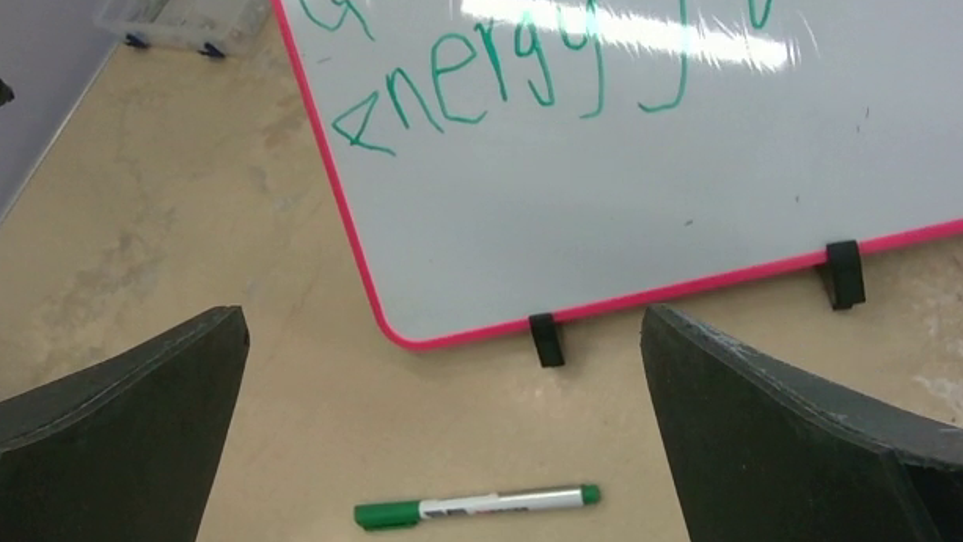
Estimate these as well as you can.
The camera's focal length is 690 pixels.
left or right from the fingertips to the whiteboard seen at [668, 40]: Right
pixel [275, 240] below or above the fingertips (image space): Above
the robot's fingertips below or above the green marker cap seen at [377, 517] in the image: Above
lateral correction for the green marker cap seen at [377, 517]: Left
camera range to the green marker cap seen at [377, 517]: 0.39 m
